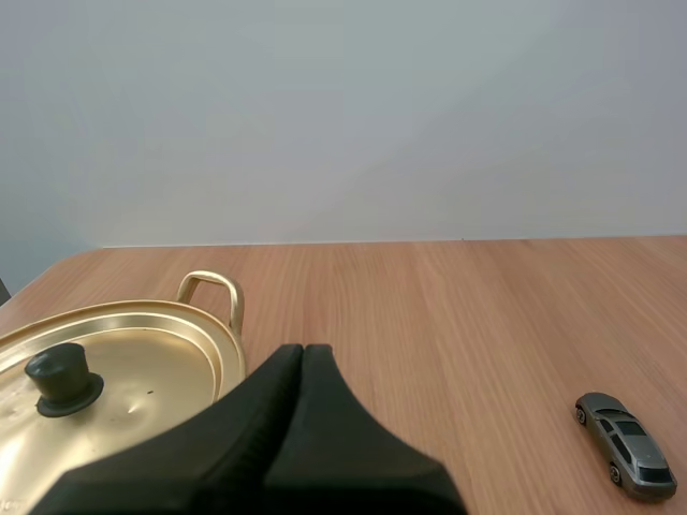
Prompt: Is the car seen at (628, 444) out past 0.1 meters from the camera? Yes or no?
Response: yes

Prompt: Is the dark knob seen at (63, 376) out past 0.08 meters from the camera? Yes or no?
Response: yes

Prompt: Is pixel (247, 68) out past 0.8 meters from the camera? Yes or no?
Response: no

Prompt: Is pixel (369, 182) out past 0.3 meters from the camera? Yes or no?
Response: yes

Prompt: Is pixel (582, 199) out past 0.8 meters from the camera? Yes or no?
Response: no

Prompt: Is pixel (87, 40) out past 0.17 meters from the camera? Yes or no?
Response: yes

